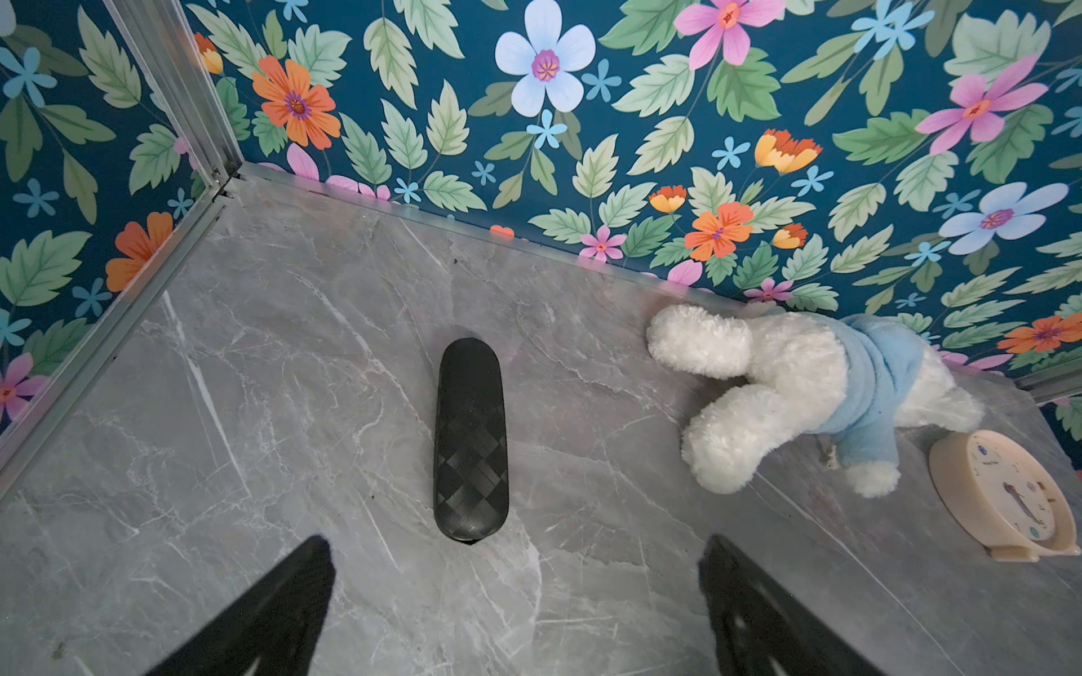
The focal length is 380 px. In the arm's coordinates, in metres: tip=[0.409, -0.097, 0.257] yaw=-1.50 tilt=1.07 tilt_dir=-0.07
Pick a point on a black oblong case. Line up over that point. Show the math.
Black oblong case: pixel (471, 494)
Going straight down, the gripper lands at: (448, 589)
Offset right in the image: about 0.009 m
Offset up in the image: about 0.058 m
Image right, in the arm's axes = (cos(yaw), sin(yaw)) = (cos(-1.50), sin(-1.50)) = (0.071, -0.997)
Image up, in the arm's axes = (-sin(yaw), cos(yaw)) = (0.997, 0.071)
Move = offset right * image right + offset up * image up = 0.009 * (0.071, -0.997) + 0.058 * (0.997, 0.071) = (0.058, -0.005) m
Goal = tip + move = (0.409, -0.097) + (0.058, -0.005) = (0.467, -0.102) m
Distance to move = sqrt(0.058^2 + (-0.005)^2) = 0.058 m
Lined up to begin with (within 0.02 m)? 0.058 >= 0.02, so no
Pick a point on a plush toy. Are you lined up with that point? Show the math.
Plush toy: pixel (851, 376)
Going straight down, the gripper lands at: (448, 589)
Offset right in the image: about 0.346 m
Offset up in the image: about 0.155 m
Image right, in the arm's axes = (cos(yaw), sin(yaw)) = (cos(-1.50), sin(-1.50)) = (0.071, -0.997)
Image up, in the arm's axes = (-sin(yaw), cos(yaw)) = (0.997, 0.071)
Move = offset right * image right + offset up * image up = 0.346 * (0.071, -0.997) + 0.155 * (0.997, 0.071) = (0.179, -0.334) m
Goal = tip + move = (0.409, -0.097) + (0.179, -0.334) = (0.588, -0.431) m
Distance to move = sqrt(0.179^2 + (-0.334)^2) = 0.379 m
Lined up (within 0.02 m)? 0.379 >= 0.02, so no
